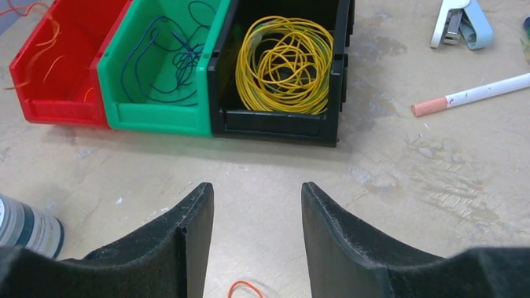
Operator: Tapping the green bin at 152,65 on its right edge sends it which way, toward the centre or away from the centre of the image?
Robot: away from the centre
Operator: A person stands in front of the camera, facing it. Which of their hands, left or right, is farther from the green bin at 152,65?
Robot: left
